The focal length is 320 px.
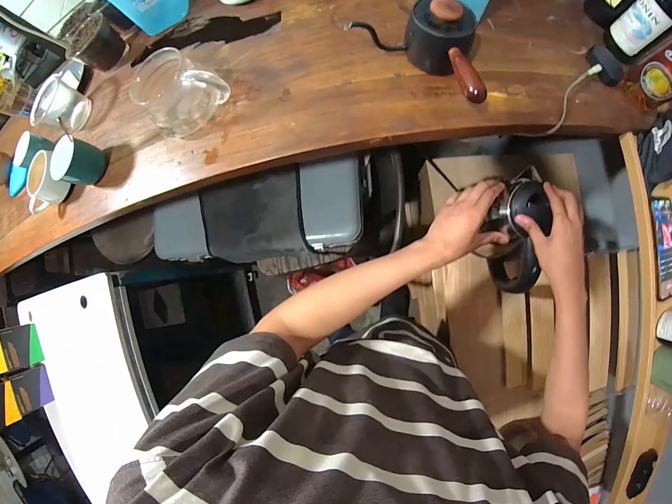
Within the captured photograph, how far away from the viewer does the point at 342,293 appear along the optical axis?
0.39 metres

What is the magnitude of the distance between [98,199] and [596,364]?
3.211 feet

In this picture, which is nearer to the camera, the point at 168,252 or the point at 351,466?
the point at 351,466

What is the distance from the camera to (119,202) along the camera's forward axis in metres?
0.39

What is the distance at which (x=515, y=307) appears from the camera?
60.7 centimetres

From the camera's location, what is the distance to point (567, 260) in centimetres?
32.9

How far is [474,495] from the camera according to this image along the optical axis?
0.596ft

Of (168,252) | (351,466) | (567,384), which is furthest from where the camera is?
(168,252)

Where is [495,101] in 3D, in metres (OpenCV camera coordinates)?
(0.191, -0.189, 0.325)

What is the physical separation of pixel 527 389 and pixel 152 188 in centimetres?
86.9

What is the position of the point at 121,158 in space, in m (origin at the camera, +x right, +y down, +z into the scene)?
(-0.330, -0.145, 0.391)

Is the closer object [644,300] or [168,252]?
[644,300]

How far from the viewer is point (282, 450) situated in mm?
204

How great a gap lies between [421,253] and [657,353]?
0.45m

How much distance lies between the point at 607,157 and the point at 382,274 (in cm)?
57.9

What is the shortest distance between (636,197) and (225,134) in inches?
23.60

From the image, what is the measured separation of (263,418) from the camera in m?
0.25

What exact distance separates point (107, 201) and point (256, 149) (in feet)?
0.86

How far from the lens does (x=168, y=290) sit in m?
1.13

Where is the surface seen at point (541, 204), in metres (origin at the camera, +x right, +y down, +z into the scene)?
(0.289, -0.072, 0.381)

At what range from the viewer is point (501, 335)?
0.62 metres

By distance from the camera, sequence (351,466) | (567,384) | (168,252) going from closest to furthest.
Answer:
1. (351,466)
2. (567,384)
3. (168,252)

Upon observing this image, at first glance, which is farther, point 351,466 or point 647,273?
point 647,273
